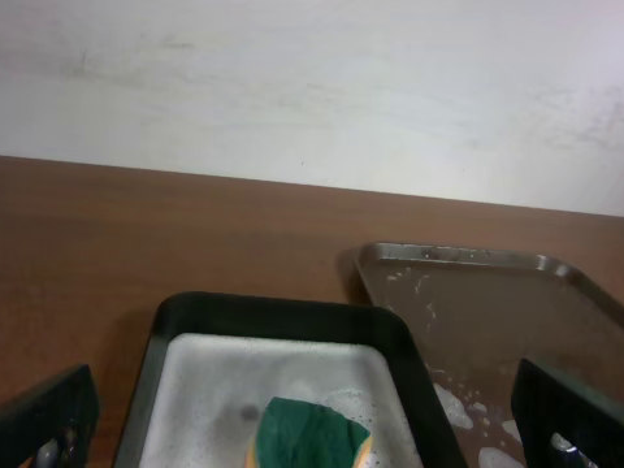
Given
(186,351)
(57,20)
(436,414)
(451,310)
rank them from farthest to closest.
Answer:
1. (57,20)
2. (451,310)
3. (186,351)
4. (436,414)

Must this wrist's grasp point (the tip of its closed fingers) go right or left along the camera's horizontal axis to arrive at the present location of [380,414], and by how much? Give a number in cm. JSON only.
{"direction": "right", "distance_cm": 5.0}

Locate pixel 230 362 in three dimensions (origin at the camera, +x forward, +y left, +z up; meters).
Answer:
(0.316, 0.061, -0.096)

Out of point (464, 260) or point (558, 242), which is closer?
point (464, 260)

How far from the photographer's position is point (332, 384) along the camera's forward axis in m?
0.32

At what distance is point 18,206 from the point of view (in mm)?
458

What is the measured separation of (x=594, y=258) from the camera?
61.2 cm

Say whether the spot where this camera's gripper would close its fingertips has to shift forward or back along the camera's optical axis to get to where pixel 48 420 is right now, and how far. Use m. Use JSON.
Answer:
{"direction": "back", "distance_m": 0.018}

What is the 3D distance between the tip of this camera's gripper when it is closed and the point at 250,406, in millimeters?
213

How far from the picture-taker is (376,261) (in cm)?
48.8

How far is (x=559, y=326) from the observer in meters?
0.44

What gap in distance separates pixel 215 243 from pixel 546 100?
553mm

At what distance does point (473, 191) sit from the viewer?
0.72 metres

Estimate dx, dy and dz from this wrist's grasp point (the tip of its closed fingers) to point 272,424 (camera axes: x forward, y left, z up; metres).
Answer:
(0.147, 0.021, -0.076)

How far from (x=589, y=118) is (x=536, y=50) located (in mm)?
164

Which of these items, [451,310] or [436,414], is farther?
[451,310]

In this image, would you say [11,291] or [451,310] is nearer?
[11,291]

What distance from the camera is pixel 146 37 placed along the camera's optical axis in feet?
1.72

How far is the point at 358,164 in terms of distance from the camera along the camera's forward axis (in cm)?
65.7

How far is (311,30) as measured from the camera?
0.55m

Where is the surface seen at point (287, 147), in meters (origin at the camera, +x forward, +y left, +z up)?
(0.624, 0.035, 0.127)

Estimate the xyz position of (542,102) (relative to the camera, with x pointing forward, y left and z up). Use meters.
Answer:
(0.655, -0.359, 0.205)

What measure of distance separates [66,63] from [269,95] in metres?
0.26

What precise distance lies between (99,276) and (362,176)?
0.42 meters

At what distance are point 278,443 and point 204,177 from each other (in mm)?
450

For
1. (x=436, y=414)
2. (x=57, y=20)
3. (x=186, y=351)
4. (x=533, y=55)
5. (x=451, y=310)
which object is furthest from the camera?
(x=533, y=55)

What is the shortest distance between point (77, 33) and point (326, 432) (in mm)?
535
